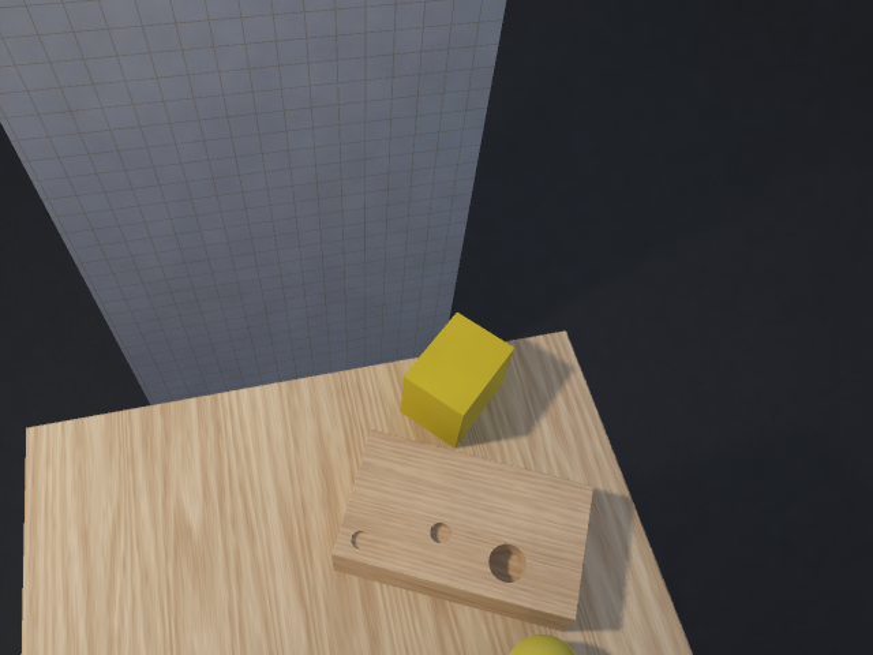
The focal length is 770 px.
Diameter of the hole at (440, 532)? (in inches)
0.7 inches
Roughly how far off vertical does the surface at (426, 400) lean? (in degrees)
1 degree
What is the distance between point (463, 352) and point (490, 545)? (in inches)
6.6 inches
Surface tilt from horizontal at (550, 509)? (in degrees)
0 degrees
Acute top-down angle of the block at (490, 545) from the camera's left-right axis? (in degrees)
14 degrees
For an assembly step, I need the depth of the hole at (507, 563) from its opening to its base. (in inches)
0.8 inches
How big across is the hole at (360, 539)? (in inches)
0.6 inches
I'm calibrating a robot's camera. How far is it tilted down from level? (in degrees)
58 degrees
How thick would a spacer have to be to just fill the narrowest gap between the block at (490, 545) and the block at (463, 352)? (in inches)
0.9 inches
